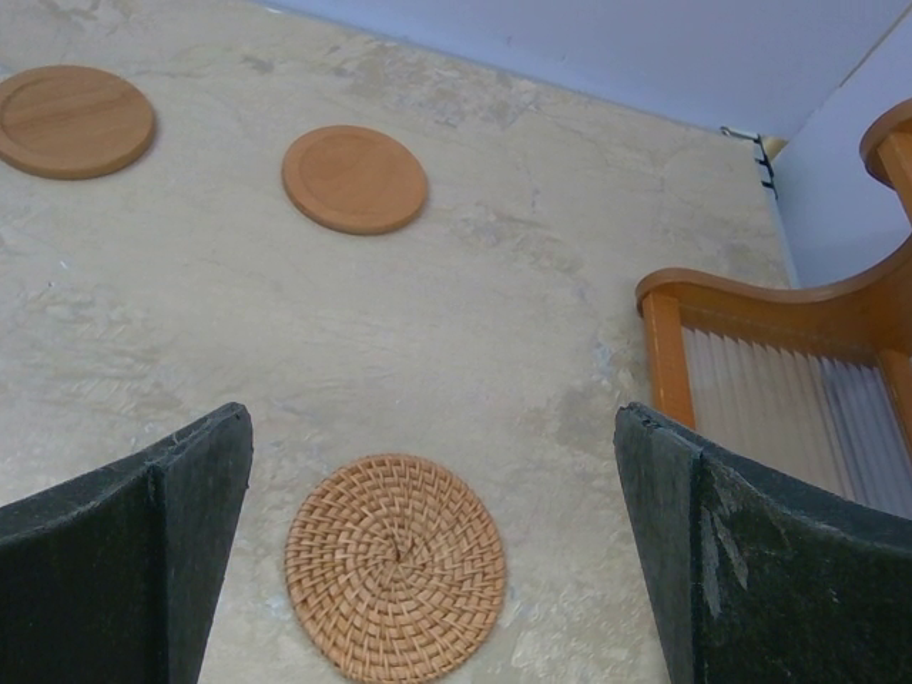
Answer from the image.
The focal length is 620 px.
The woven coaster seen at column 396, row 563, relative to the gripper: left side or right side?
Left.
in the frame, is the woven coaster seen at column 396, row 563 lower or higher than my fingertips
Lower.
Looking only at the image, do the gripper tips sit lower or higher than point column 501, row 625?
Higher.
